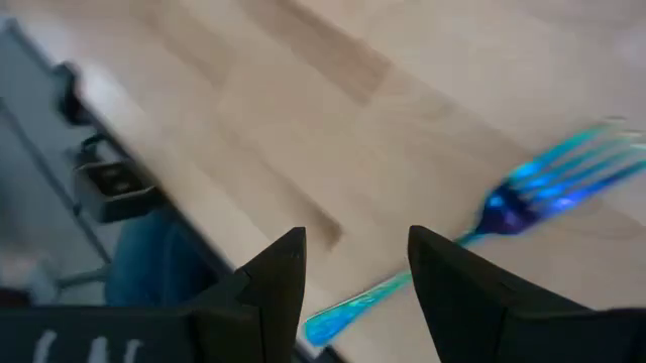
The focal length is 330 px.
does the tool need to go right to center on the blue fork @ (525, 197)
Yes.
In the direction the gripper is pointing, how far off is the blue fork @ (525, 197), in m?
0.042 m.
